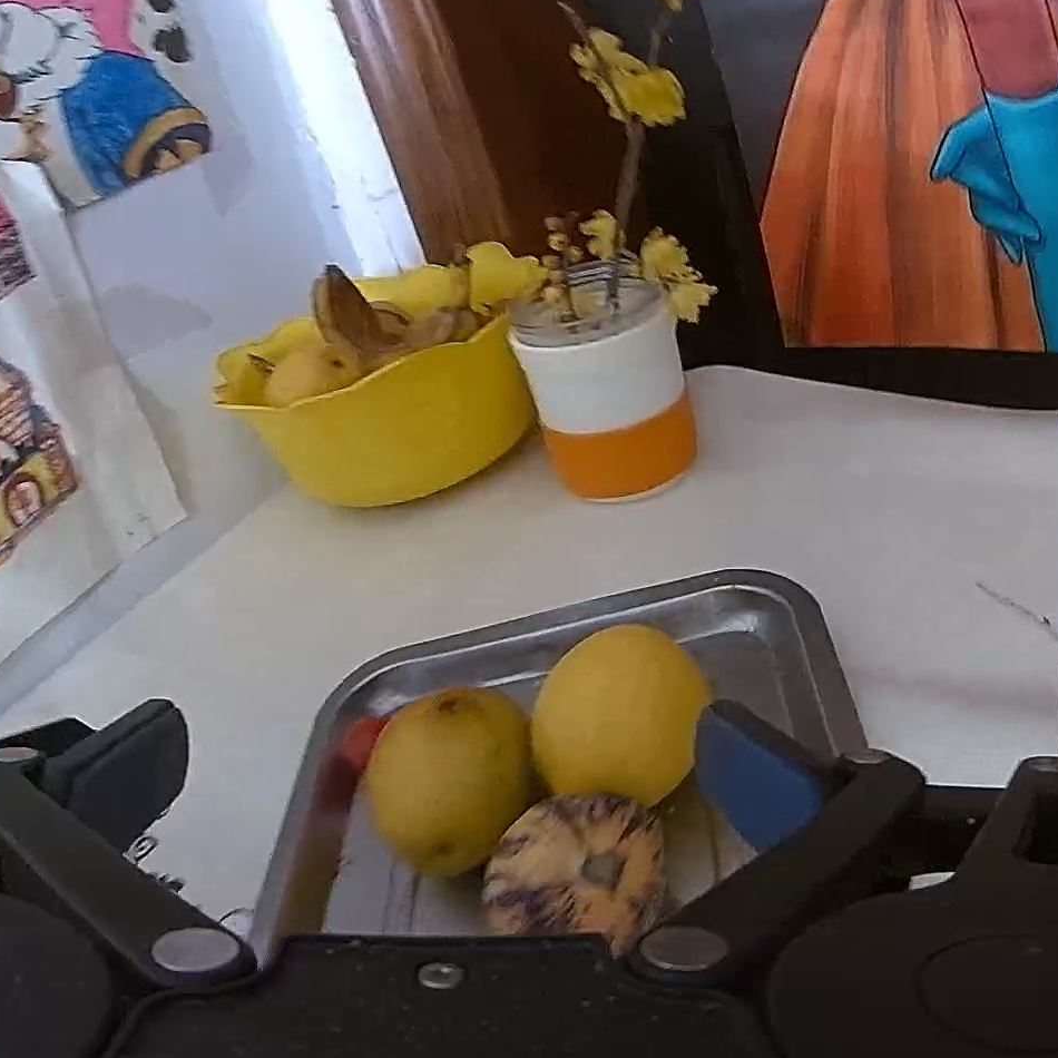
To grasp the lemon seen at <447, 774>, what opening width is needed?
5.1 centimetres
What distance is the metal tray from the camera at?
29.4 centimetres, roughly.
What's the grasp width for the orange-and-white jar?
Somewhere near 7.4 centimetres.
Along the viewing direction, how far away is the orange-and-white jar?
The camera is 37.8 centimetres from the orange-and-white jar.
